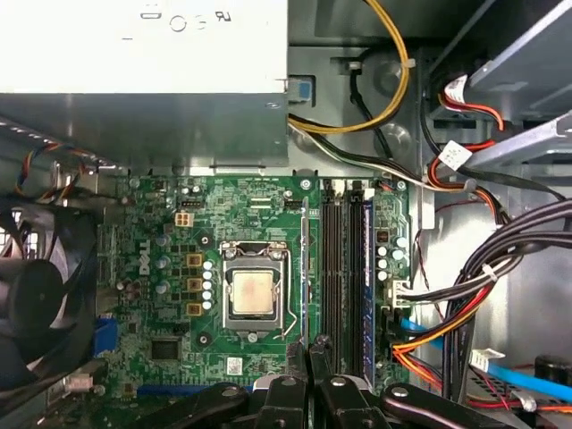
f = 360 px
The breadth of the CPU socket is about 4.6 centimeters.
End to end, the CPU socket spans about 6.7 centimeters.
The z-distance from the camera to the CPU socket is 26.4 centimeters.
